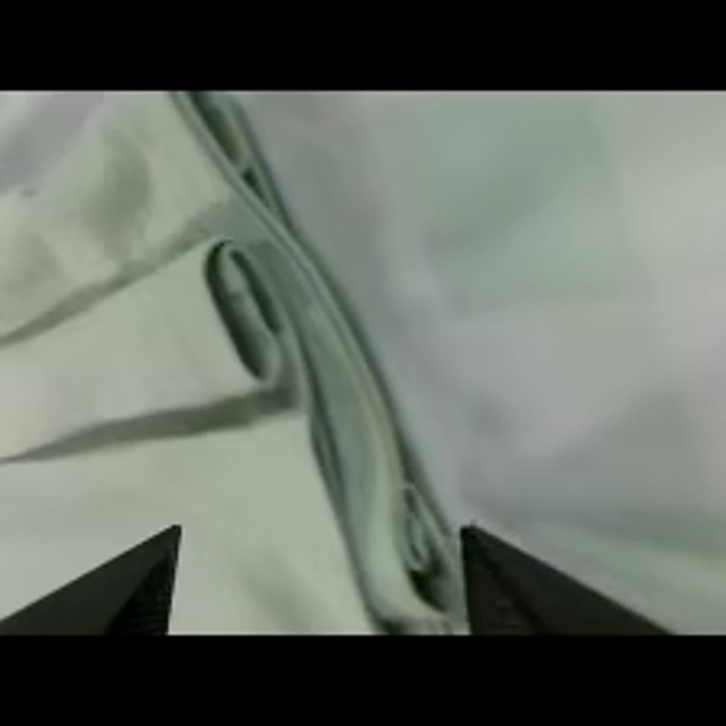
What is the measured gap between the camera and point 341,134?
166mm

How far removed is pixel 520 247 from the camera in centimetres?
15.1

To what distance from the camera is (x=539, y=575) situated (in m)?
0.160

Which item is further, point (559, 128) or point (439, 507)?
point (439, 507)

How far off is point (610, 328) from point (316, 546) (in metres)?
0.114

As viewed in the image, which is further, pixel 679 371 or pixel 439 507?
pixel 439 507

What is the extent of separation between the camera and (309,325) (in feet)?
0.632

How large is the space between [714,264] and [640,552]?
0.220 ft

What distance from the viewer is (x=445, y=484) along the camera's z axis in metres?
0.190

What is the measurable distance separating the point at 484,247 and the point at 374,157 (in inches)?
1.26

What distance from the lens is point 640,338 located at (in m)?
0.145

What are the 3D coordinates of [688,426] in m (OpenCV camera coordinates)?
(0.073, 0.004, 0.146)

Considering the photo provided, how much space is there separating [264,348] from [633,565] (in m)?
0.104

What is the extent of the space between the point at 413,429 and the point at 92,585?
85mm

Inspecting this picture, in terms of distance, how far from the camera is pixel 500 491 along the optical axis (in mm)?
181

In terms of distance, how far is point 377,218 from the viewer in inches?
6.69

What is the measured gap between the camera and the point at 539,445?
169mm

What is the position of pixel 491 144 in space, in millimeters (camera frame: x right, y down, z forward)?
(34, -51, 146)

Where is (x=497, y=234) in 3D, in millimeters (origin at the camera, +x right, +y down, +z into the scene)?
(38, -35, 153)

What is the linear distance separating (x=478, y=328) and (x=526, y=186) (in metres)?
0.034
